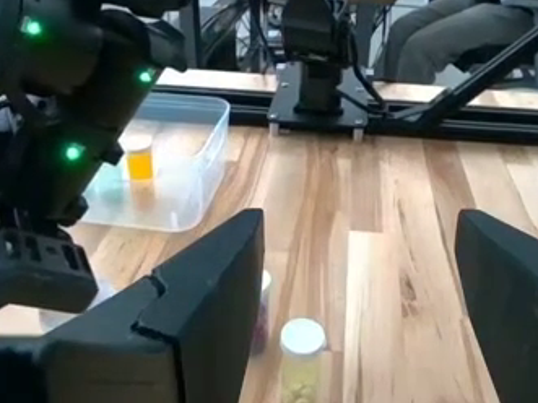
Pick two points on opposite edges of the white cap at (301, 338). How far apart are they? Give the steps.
Real size ≈ 2.6 cm
Edges: (280, 338), (324, 338)
Size in the image = 324 - 280 = 44 px
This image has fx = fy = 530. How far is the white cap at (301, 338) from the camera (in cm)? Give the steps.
Distance = focal length · real size / size in the image = 530 · 2.6 / 44 = 31.3 cm
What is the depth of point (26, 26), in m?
0.243
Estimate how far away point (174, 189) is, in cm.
49.3
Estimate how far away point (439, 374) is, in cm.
38.0
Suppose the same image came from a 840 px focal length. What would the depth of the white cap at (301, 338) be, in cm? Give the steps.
Distance = focal length · real size / size in the image = 840 · 2.6 / 44 = 49.6 cm
